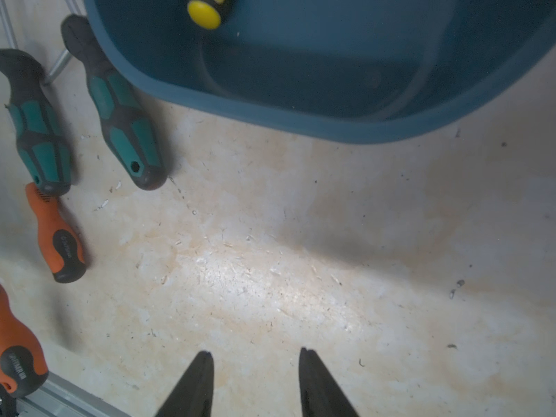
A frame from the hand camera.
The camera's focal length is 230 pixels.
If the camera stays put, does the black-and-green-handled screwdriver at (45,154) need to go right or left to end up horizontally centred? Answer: right
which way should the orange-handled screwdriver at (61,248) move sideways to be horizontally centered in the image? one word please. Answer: right
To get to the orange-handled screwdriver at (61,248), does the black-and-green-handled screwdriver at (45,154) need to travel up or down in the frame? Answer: down
